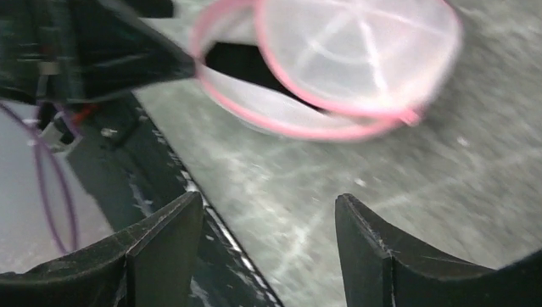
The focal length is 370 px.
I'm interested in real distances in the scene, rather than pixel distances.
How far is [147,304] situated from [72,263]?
2.1 cm

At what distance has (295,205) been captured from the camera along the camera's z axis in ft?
1.185

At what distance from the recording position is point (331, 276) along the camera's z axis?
34.0 centimetres

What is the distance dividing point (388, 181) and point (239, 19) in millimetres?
190

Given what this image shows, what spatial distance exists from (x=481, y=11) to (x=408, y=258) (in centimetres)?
32.0

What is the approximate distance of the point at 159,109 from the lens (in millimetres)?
439

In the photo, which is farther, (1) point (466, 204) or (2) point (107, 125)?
(2) point (107, 125)

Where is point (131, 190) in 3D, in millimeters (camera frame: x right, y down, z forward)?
(-162, 43, 434)

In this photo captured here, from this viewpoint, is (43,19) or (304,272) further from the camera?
(304,272)

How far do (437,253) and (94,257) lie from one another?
3.02 inches

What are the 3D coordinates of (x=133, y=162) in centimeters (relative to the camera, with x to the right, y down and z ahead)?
(-16.2, 1.1, 44.0)

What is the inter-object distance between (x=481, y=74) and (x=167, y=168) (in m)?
0.331

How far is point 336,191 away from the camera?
0.347 metres

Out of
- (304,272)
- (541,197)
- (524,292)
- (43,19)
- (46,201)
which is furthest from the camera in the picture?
(46,201)

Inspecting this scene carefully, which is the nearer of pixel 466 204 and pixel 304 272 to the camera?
pixel 466 204

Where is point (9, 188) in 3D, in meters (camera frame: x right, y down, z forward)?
(-0.362, 0.049, 0.518)

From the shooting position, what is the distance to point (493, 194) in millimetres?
297

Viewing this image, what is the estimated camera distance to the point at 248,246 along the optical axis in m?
0.375

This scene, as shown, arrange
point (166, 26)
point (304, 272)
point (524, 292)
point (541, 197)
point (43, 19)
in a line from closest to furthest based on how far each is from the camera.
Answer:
1. point (524, 292)
2. point (43, 19)
3. point (541, 197)
4. point (304, 272)
5. point (166, 26)

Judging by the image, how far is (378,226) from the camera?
10.2cm

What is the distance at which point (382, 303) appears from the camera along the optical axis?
0.256 ft

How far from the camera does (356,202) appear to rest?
0.127 metres

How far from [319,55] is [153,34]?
4.50 inches
